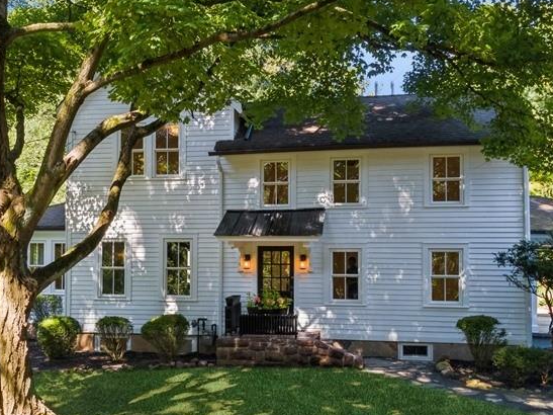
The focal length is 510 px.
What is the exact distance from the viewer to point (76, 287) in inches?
553

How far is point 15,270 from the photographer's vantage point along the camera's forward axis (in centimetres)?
563

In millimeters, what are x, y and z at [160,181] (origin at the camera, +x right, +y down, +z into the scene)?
(-3274, -724, 14044)

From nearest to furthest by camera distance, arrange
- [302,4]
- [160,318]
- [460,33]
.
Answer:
[302,4] → [460,33] → [160,318]

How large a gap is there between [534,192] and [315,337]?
1864 centimetres

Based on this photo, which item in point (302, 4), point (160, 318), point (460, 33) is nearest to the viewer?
point (302, 4)

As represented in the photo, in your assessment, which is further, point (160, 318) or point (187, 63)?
point (160, 318)

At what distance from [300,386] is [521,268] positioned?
18.5 feet

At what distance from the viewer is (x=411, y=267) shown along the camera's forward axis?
1300 cm

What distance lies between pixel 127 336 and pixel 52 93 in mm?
6540

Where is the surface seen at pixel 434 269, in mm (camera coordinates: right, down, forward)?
(3963, 1569, 13028)

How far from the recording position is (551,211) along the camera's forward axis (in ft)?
52.7

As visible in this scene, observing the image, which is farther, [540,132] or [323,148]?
[323,148]

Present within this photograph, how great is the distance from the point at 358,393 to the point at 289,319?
13.2ft

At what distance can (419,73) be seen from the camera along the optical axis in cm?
1164

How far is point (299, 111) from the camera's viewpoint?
12.1 metres

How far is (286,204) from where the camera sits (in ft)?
44.9

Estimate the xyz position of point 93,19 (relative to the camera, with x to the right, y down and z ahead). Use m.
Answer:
(-2.13, -2.18, 5.76)

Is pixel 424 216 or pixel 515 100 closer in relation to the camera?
pixel 515 100

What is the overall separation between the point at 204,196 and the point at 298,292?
3620mm

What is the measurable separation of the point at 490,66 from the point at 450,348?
23.3ft

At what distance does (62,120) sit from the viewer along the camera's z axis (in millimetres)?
6124

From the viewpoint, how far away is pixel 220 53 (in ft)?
20.8
